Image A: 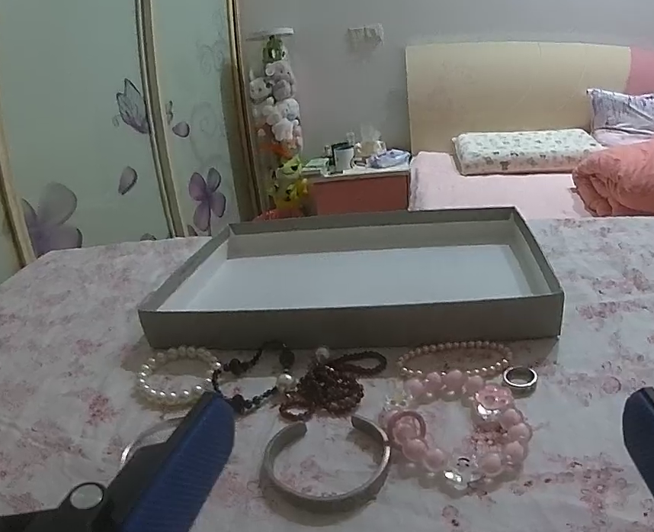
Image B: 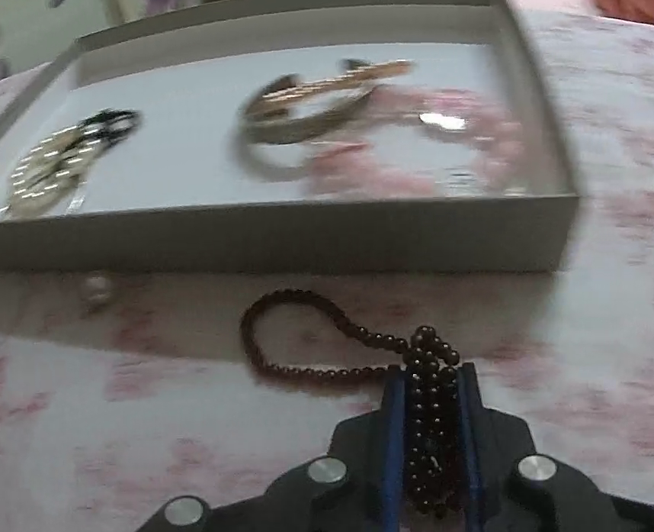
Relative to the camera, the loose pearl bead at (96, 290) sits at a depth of 165 mm.
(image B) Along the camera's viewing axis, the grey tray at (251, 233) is 145 mm out.
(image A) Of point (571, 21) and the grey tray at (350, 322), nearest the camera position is the grey tray at (350, 322).
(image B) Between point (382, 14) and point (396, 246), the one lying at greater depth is point (382, 14).
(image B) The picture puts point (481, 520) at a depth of 63 mm.
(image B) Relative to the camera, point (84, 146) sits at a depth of 228 mm.
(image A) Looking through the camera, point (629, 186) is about 1053 mm away.
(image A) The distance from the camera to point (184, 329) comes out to 353 mm.
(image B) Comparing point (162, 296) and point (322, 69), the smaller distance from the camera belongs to point (162, 296).
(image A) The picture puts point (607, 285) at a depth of 350 mm.
